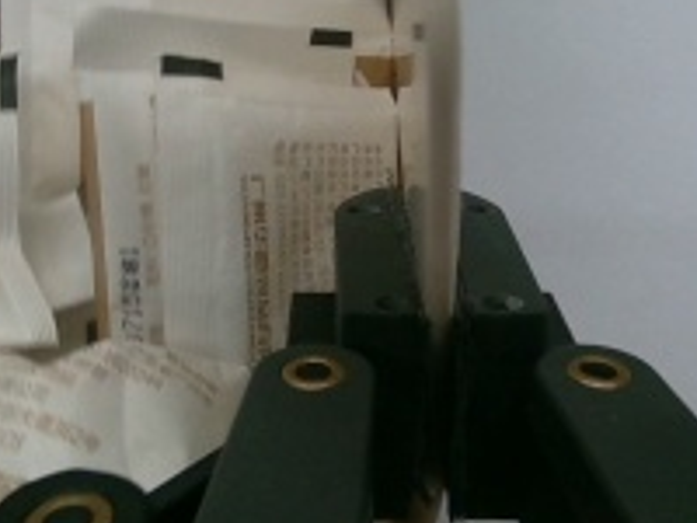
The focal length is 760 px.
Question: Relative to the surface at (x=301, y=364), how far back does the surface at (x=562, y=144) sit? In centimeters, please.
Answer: 11.0 centimetres

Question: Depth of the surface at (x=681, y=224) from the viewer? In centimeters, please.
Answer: 16.6 centimetres

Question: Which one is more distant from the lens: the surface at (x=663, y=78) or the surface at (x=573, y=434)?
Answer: the surface at (x=663, y=78)

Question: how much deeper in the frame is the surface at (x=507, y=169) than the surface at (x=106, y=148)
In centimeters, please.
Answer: 7.7 centimetres

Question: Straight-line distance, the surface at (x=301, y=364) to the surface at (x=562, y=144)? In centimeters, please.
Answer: 13.0 centimetres

